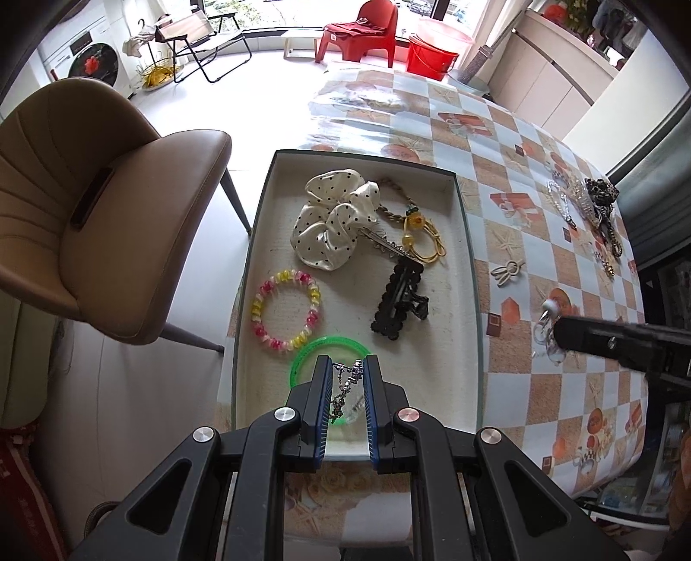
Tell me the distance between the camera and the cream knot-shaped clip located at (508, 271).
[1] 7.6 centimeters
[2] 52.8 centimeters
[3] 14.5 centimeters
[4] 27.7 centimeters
4

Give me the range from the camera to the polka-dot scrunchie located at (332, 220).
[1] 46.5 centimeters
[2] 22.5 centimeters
2

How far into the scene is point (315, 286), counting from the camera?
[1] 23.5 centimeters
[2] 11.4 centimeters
1

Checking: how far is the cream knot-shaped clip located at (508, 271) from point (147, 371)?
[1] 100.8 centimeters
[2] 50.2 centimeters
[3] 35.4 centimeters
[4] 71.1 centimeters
1

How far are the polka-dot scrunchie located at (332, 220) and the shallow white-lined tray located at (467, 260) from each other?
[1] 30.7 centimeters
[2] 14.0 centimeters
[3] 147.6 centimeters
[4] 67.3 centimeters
2

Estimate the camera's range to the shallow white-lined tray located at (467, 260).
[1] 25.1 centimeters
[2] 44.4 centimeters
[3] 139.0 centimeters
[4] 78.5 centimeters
1

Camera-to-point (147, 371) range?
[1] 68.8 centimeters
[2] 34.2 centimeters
1

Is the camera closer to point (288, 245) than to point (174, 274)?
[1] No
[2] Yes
2

